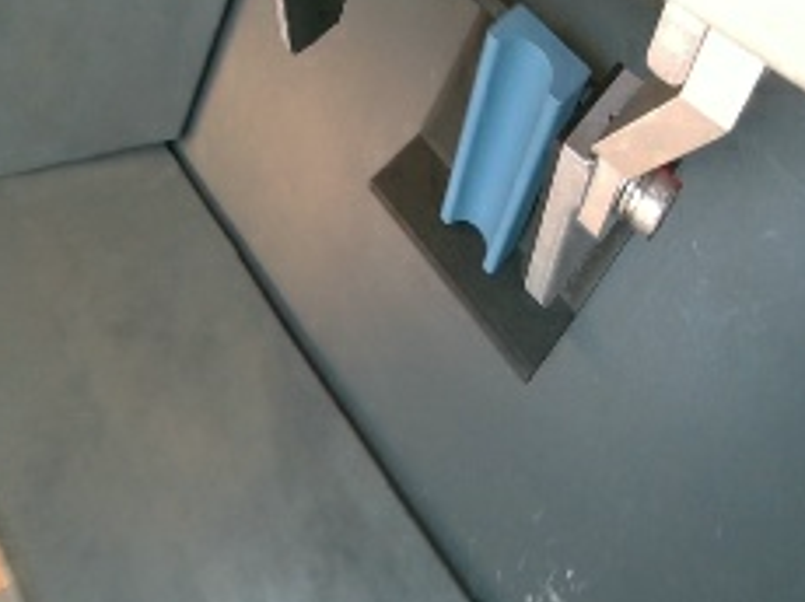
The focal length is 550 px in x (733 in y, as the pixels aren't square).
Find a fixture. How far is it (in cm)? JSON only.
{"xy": [456, 215], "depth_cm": 29.8}
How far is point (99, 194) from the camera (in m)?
0.435
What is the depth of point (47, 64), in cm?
40.7
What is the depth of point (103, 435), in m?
0.369
